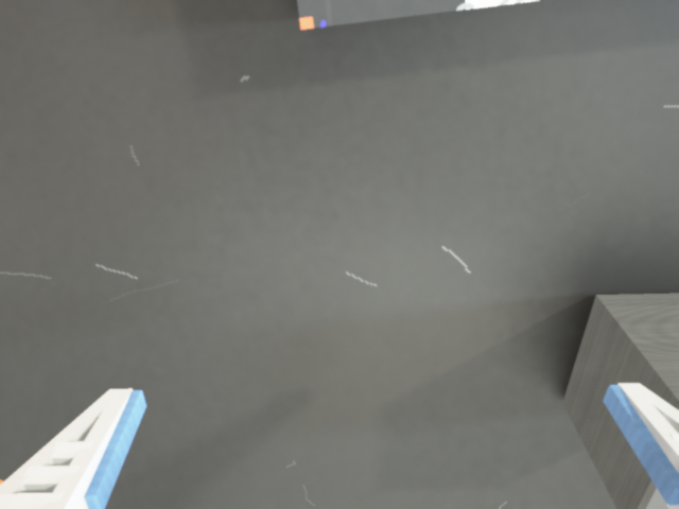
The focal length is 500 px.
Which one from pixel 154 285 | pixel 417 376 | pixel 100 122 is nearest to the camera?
pixel 100 122

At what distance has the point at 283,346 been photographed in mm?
174

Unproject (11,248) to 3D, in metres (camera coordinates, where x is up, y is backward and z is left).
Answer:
(0.002, -0.152, 0.100)

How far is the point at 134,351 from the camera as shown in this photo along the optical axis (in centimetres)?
17.4

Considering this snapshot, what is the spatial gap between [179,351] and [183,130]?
80 millimetres

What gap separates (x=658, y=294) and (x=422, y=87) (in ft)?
0.346

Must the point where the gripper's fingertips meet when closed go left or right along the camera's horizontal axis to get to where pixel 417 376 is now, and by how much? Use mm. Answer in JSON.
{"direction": "right", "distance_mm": 20}

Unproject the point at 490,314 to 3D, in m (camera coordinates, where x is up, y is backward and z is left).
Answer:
(-0.020, -0.168, -0.051)

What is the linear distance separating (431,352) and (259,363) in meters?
0.061

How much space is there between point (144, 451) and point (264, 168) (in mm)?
134

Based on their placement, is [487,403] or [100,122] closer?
[100,122]

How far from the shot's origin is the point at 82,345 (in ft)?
0.564

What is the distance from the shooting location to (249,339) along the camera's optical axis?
0.564ft

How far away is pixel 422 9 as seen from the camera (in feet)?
0.332

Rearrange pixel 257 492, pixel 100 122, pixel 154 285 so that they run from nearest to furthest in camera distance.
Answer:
pixel 100 122
pixel 154 285
pixel 257 492

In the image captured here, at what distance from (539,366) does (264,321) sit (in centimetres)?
10.0

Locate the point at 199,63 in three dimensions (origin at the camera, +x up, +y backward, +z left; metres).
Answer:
(0.048, -0.125, 0.035)

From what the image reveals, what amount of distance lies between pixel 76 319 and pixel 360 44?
0.126 meters

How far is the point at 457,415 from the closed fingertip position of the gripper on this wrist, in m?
0.096

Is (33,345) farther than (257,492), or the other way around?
(257,492)

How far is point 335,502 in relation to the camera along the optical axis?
221mm

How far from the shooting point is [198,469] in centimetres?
20.8

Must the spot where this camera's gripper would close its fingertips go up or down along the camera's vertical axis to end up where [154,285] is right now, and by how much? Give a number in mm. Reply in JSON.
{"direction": "up", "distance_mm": 21}

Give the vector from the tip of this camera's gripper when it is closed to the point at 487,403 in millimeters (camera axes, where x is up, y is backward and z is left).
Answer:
(-26, -80, -48)

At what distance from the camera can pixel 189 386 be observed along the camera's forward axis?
0.183 m

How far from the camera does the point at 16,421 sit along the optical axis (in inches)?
7.53
